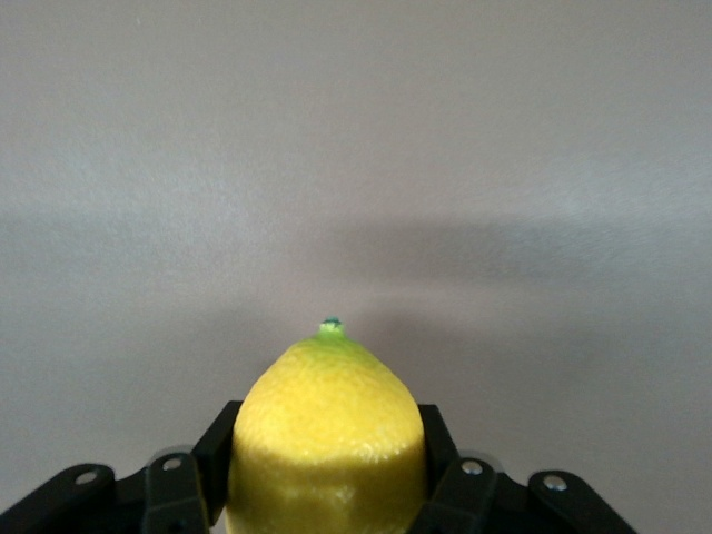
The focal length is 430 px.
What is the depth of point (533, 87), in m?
0.21
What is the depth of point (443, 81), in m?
0.21
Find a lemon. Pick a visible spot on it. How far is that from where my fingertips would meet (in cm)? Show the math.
Where the fingertips would meet: at (332, 434), depth ≈ 16.4 cm
Lemon: at (327, 461), depth ≈ 10.7 cm
Ahead = object depth - fingertip depth = 10.7 - 16.4 = -5.7 cm
Right of the fingertips ≈ 0.2 cm
Down from the fingertips ≈ -1.5 cm
Distance = √(ahead² + right² + down²) = √((-5.7)² + 0.2² + (-1.5)²) = 5.9 cm
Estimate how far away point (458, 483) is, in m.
0.10
